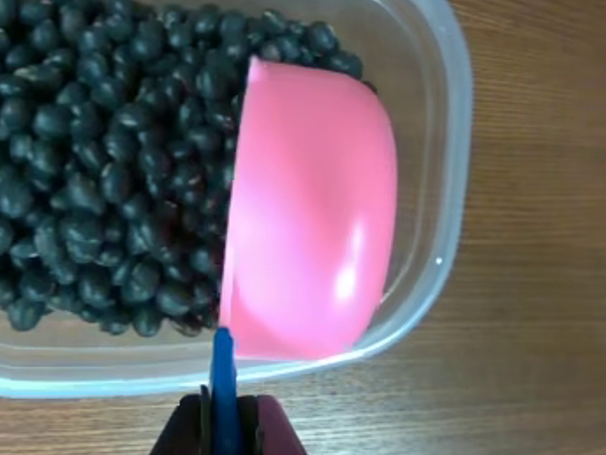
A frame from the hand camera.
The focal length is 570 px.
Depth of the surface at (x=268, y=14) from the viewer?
175 millimetres

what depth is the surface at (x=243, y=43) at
172 millimetres

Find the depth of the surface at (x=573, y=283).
325 millimetres

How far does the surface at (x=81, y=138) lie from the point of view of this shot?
142 millimetres

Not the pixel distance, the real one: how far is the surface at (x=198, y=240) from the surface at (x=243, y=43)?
62 millimetres

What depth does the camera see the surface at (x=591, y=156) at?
315 millimetres

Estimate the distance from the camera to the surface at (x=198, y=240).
159 millimetres

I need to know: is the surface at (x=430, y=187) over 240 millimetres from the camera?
no

